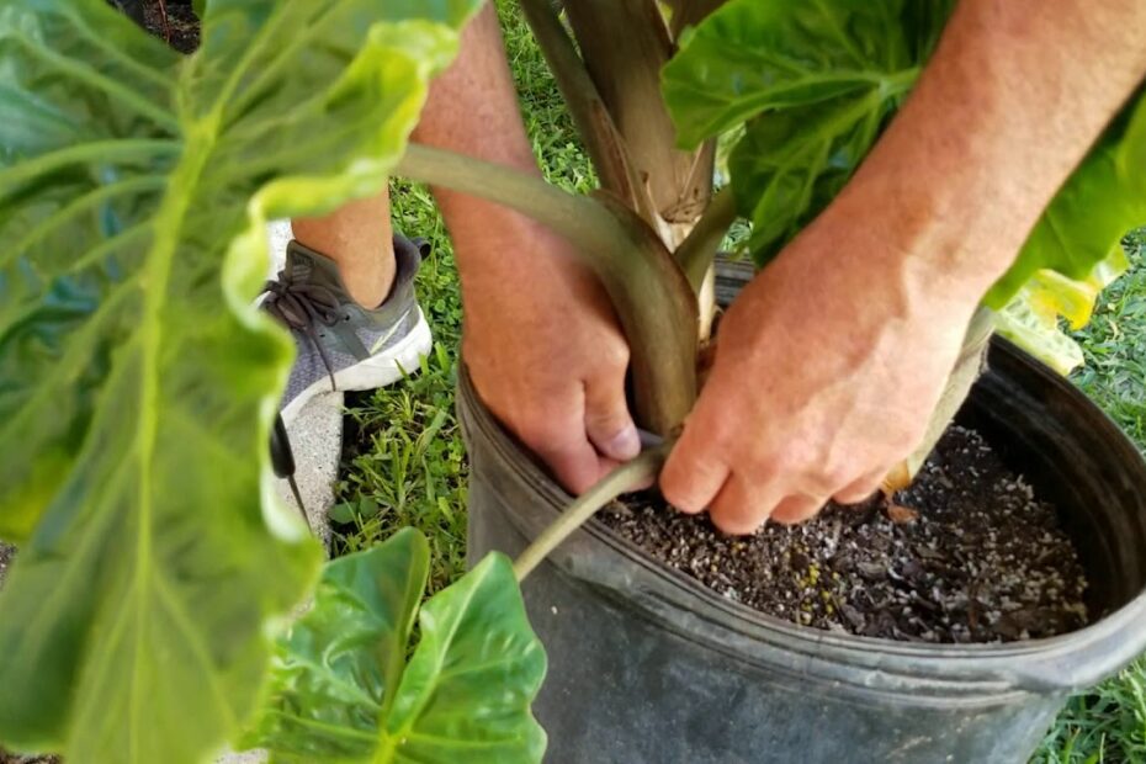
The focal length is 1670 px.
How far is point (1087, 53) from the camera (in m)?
0.514
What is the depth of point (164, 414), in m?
0.424
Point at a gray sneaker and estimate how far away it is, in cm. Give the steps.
Pixel: (345, 325)
Opposite edges: (261, 306), (429, 328)
Size in the image = sqrt((429 - 261)**2 + (328 - 306)**2) = 169 px
True size ~ 11.0 cm
Distance from the camera = focal length * true size / size in the image = 1670 * 11.0 / 169 = 108.7 cm
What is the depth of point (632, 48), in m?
0.674
